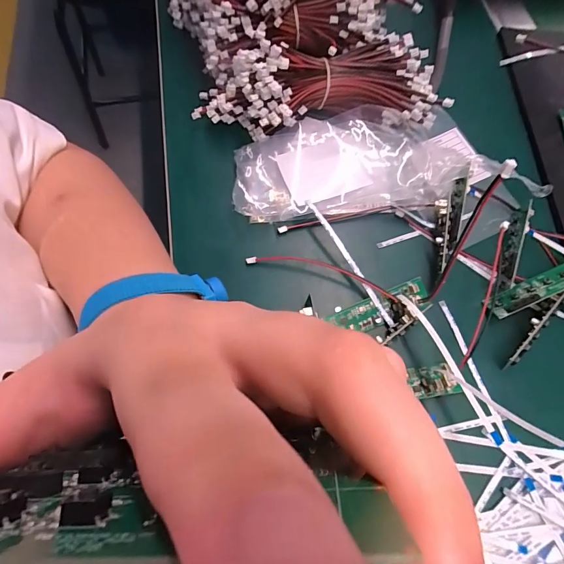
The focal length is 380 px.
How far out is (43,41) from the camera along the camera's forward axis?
0.980 metres

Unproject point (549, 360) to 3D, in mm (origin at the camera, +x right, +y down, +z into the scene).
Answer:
(194, 56, 273)

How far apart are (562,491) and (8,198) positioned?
37.4cm

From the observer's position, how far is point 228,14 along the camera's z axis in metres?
0.304

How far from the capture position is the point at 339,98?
32.2cm

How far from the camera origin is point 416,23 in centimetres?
35.4

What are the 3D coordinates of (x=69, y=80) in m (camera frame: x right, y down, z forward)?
(-0.584, -0.554, 1.039)

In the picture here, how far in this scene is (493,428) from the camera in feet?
0.835

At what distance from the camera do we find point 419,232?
0.306 m

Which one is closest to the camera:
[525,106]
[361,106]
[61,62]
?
[361,106]

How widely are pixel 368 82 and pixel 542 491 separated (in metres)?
0.322

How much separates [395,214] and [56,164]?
0.249 metres

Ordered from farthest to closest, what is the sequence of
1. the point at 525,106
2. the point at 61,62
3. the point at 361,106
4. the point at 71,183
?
the point at 61,62
the point at 525,106
the point at 361,106
the point at 71,183

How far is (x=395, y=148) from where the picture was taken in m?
0.313

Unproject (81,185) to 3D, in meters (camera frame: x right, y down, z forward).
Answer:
(-0.124, -0.060, 0.234)

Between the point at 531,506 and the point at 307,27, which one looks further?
the point at 307,27

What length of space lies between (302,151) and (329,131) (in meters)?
0.031

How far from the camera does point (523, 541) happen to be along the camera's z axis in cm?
22.9

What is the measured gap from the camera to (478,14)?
0.392 metres

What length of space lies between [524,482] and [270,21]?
390mm

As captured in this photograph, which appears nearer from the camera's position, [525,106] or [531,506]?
[531,506]

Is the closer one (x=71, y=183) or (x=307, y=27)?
(x=71, y=183)

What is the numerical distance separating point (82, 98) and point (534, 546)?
4.235 feet
